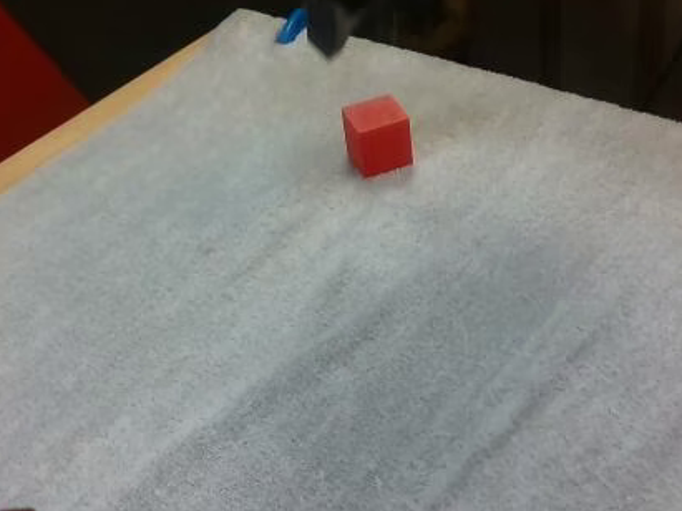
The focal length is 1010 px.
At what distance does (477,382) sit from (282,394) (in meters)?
0.11

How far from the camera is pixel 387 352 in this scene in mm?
600

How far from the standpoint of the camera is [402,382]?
578mm

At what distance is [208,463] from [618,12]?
1.39 m

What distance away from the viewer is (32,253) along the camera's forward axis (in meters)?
0.72

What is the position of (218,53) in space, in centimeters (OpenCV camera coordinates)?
(-11.2, -18.4, 94.5)

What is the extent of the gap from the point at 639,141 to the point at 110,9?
0.81 metres

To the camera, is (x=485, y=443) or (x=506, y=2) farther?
(x=506, y=2)

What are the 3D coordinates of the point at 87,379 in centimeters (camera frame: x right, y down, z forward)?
(-15.2, 7.4, 61.1)

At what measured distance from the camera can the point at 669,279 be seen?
0.62m

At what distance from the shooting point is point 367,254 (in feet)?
2.23

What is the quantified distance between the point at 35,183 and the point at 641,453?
1.663ft

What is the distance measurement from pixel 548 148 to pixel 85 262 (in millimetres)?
344

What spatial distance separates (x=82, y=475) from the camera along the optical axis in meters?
0.55

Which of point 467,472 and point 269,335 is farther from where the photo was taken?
point 269,335

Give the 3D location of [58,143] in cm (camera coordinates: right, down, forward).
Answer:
(-23.0, -9.1, 84.4)

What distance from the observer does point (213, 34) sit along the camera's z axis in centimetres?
98.3

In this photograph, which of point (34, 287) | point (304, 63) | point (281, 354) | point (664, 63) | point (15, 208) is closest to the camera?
point (281, 354)

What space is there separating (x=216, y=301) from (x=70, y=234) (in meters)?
0.14

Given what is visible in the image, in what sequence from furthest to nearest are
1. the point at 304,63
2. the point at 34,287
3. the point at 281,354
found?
the point at 304,63
the point at 34,287
the point at 281,354

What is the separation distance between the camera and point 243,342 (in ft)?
2.04

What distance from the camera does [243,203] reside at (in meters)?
0.75
